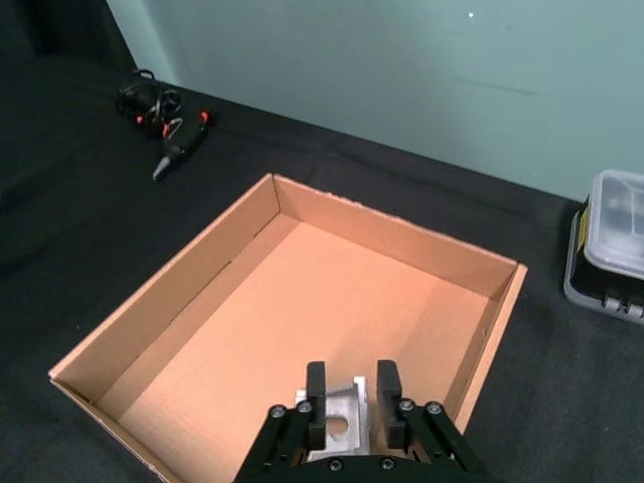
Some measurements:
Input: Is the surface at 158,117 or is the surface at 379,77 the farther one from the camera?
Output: the surface at 379,77
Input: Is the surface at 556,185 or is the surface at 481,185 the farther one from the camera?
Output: the surface at 556,185
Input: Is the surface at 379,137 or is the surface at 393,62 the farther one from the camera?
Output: the surface at 379,137
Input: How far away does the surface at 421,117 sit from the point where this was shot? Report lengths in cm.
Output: 67.2 cm
